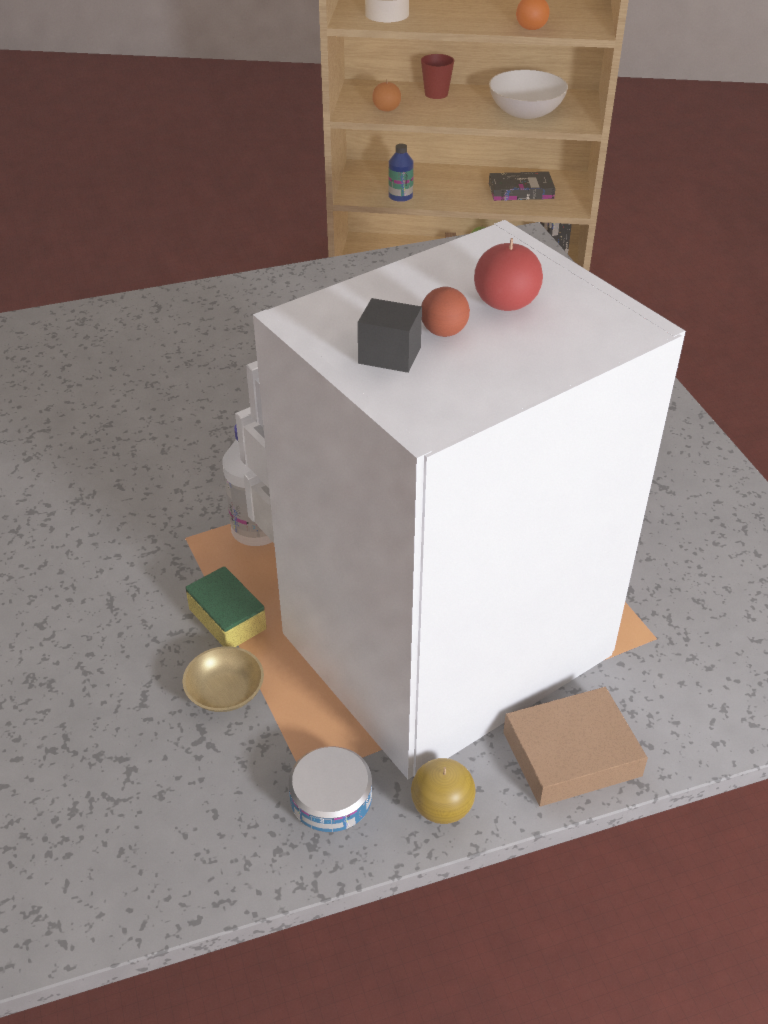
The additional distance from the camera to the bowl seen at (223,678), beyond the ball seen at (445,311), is 0.31 m.
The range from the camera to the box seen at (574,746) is 1.15 m.
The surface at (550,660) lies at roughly 1.20 m from the camera.
